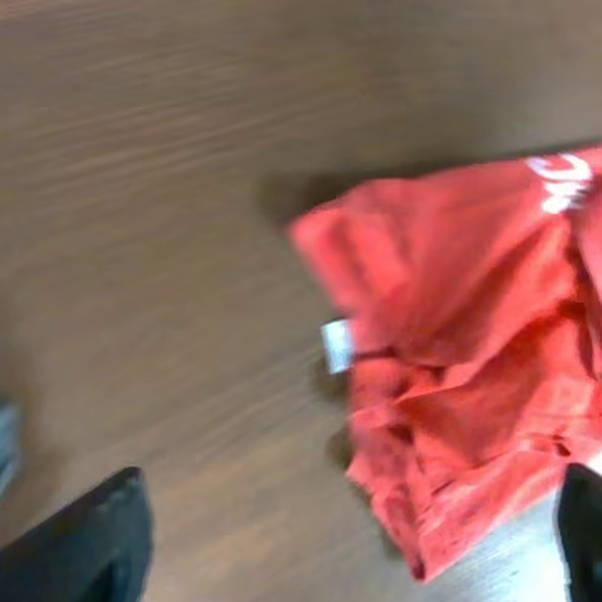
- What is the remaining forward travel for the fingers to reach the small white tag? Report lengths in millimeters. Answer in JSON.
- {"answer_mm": 244}
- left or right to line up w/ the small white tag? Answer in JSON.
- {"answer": "left"}
